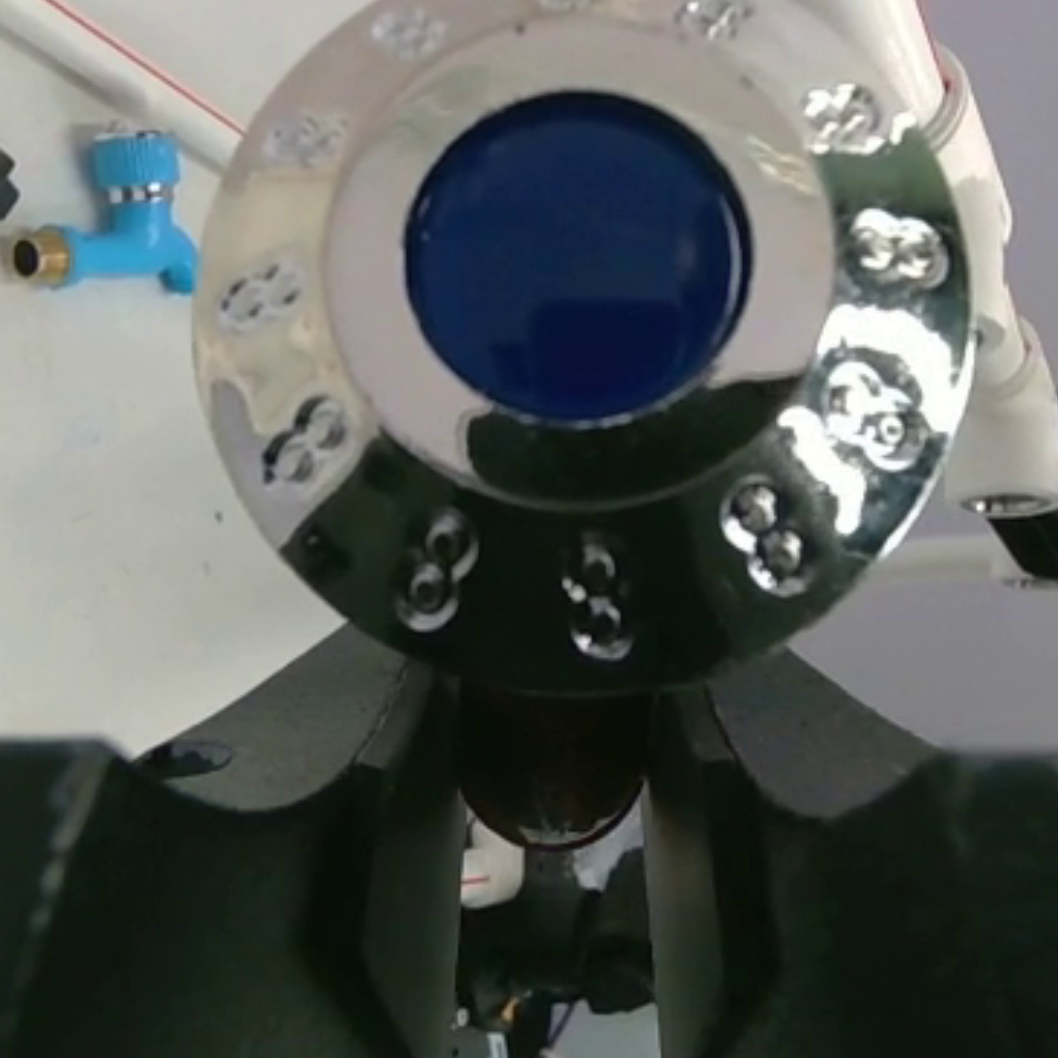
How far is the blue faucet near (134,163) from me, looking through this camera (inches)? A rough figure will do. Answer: The blue faucet near (134,163) sits about 21 in away.
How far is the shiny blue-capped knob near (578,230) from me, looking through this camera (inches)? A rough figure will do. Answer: The shiny blue-capped knob near (578,230) sits about 3 in away.
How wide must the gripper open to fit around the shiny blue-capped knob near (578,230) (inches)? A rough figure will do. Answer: Something like 1 in.
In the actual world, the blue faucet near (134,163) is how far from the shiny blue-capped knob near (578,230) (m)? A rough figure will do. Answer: Roughly 0.50 m.
